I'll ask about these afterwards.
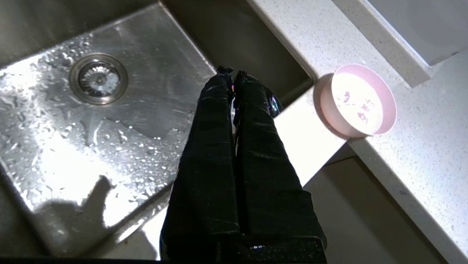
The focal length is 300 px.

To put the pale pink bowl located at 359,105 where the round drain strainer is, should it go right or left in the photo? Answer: Left
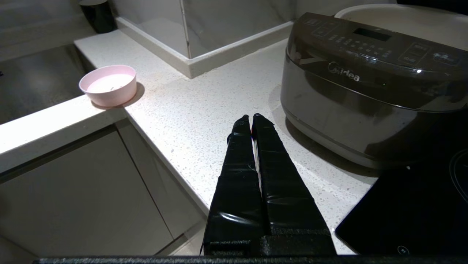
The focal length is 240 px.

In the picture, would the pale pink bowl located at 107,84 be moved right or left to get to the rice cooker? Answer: Right
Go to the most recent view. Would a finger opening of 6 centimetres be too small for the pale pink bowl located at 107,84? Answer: Yes
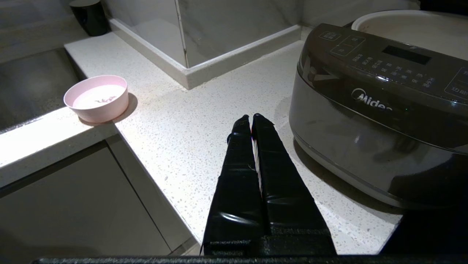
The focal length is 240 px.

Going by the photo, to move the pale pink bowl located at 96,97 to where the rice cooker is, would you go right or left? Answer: Right
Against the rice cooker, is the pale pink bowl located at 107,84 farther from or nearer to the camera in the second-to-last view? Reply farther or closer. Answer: Farther
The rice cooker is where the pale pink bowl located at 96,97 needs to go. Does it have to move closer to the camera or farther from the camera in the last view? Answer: Closer
